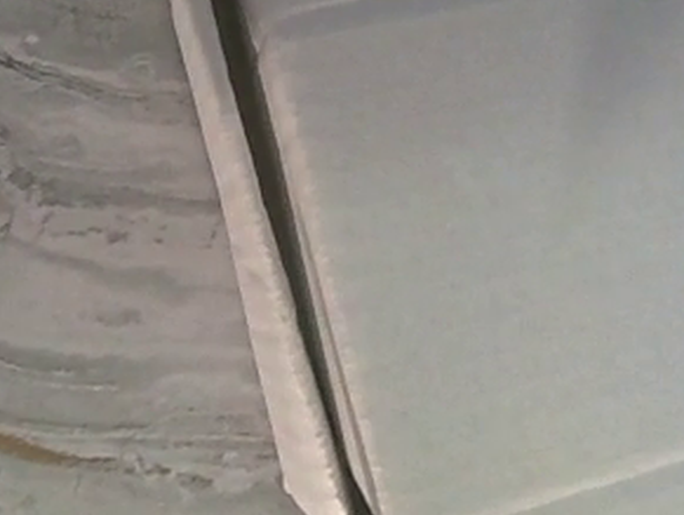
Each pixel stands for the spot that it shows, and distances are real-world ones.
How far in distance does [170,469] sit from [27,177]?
0.162ft

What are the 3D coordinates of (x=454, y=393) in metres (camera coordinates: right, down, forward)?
(0.016, 0.019, 0.131)

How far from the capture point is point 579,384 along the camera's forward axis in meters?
0.13

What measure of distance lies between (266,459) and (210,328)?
0.074 feet

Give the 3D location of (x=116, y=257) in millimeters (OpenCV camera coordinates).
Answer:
(-35, 0, 139)

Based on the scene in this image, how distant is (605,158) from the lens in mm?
131

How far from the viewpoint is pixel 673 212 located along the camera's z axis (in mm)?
134

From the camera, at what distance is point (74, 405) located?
0.14 meters

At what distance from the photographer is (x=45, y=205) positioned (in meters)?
0.14

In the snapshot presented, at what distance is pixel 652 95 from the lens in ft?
0.43

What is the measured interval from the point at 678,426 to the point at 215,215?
0.08 metres

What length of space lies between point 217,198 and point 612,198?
58 millimetres

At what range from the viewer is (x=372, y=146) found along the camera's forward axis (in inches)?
4.83

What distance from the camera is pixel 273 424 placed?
0.472ft
